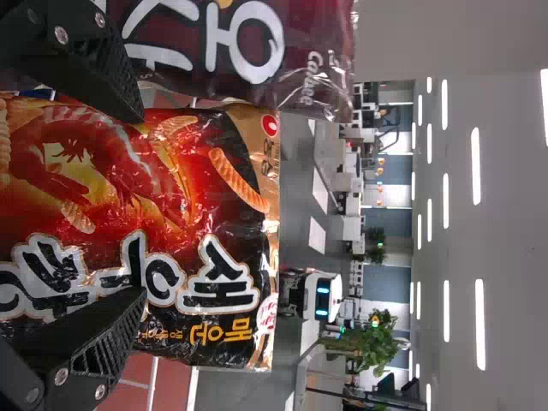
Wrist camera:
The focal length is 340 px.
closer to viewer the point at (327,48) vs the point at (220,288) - the point at (220,288)
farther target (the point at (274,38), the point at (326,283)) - the point at (326,283)
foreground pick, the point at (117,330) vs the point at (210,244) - the point at (117,330)
